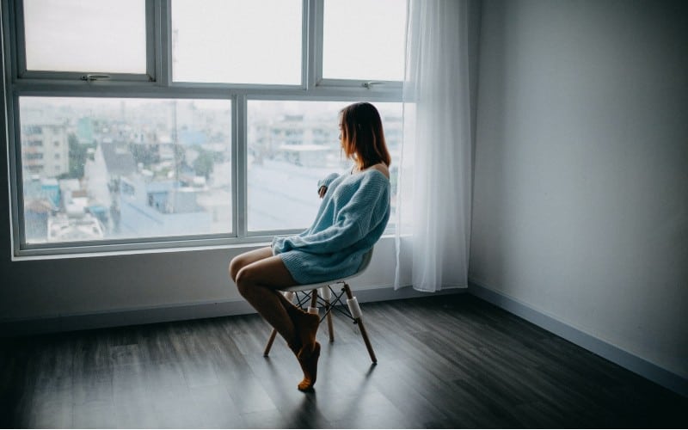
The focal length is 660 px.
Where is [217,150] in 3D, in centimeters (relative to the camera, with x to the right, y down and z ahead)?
(-74, -37, 388)

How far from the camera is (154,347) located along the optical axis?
11.1 feet

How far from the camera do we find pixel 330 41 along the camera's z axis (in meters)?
4.02

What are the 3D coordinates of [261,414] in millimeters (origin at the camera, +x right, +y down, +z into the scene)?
(-328, 799, 2645)

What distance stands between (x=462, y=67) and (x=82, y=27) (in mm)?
2203

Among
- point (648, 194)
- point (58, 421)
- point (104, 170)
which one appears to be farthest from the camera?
point (104, 170)

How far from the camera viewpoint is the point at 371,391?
2.89m

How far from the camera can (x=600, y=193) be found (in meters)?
3.35

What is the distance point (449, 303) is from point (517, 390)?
4.49ft

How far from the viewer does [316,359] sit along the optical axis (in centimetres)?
289

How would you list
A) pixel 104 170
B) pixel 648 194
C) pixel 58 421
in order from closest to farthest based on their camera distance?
pixel 58 421 → pixel 648 194 → pixel 104 170

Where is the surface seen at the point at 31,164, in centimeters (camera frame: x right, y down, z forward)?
(-164, -26, 348)

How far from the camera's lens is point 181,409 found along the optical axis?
267 cm

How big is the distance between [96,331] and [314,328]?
4.61 feet

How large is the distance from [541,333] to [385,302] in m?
1.01

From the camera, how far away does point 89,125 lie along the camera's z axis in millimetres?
3572

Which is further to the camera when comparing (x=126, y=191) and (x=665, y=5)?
(x=126, y=191)

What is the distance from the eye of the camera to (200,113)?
12.5ft

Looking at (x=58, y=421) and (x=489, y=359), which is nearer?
(x=58, y=421)

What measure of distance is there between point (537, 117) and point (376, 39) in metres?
1.11

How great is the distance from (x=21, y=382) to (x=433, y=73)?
278 centimetres

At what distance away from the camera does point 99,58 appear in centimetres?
352

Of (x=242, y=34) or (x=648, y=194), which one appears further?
(x=242, y=34)
